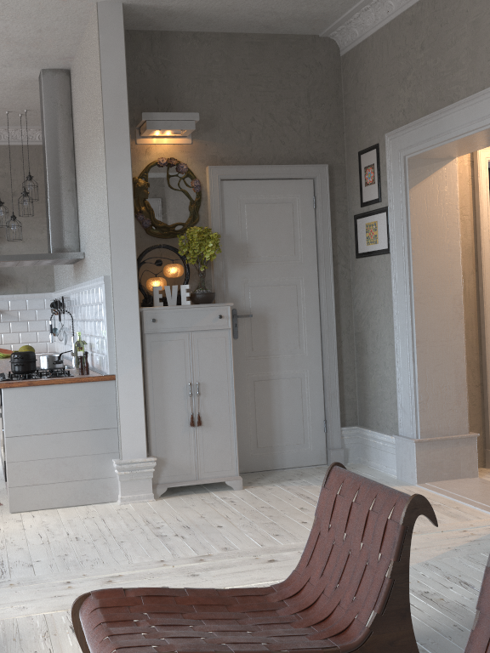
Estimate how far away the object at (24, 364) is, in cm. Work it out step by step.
Edge pixels: (10, 362), (36, 362)
Actual size ≈ 17.5 cm
Apparent size = 36 - 10 = 26 px
Focal length ≈ 750 px
Depth = focal length × actual size / apparent size = 750 × 17.5 / 26 = 504.8 cm
